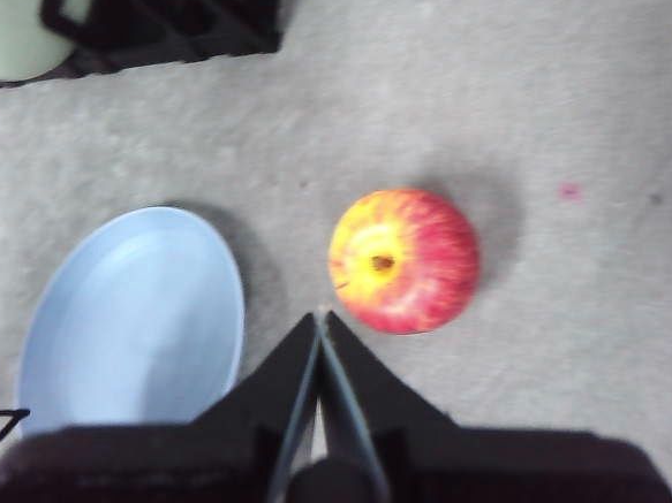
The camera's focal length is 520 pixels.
[request] To drag the green plate at 2,9 toward the centre of the photo, which way should it be pulled, right or left?
[reply] Right
[request] In photo terms, if a rope tied to the blue plate at 135,313 is pulled leftwards, does the blue plate at 135,313 move toward the centre or away from the centre?
[reply] Away from the centre
